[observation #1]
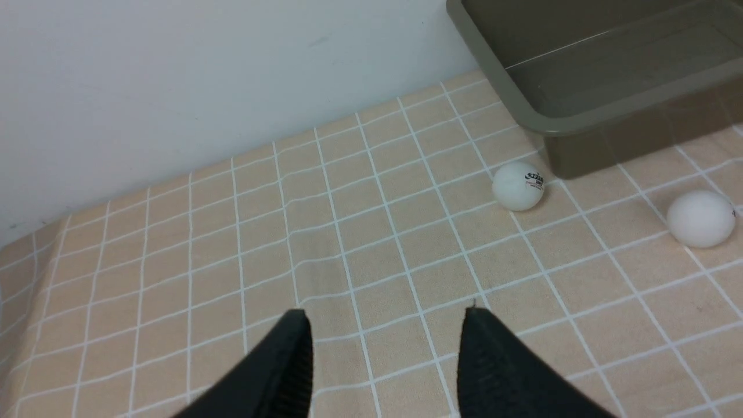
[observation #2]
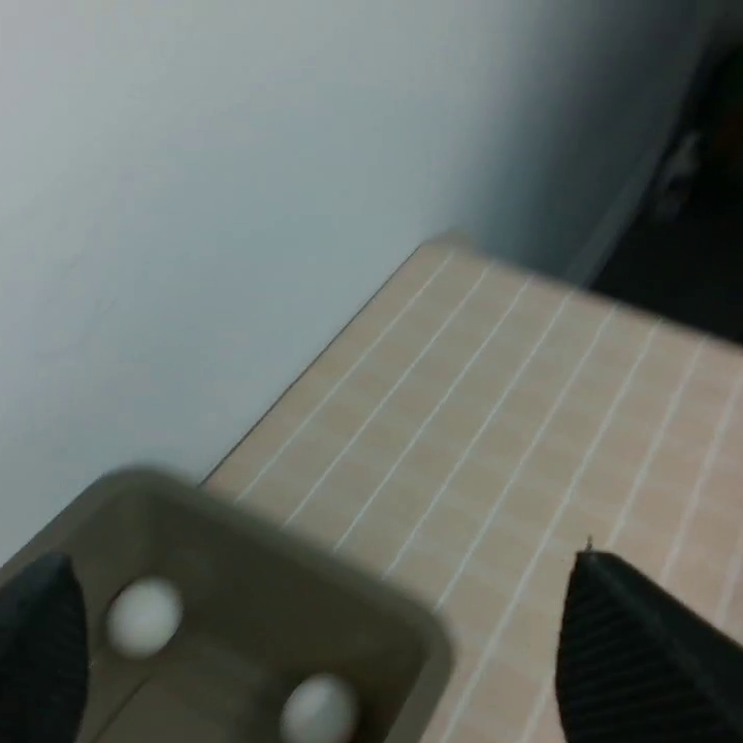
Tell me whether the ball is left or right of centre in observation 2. Left.
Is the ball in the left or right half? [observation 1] Right.
